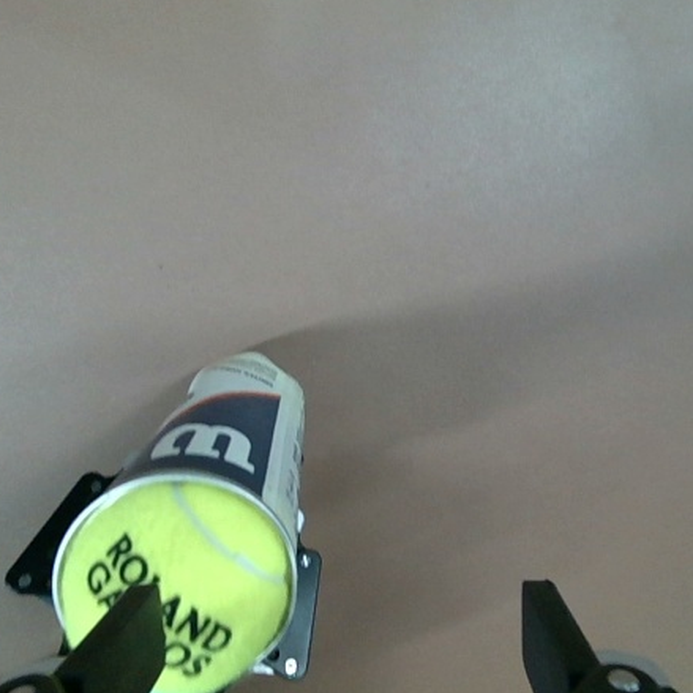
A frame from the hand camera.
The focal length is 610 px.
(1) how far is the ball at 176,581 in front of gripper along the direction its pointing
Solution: 0.020m.
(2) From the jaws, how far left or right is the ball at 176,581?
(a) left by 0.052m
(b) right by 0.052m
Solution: a
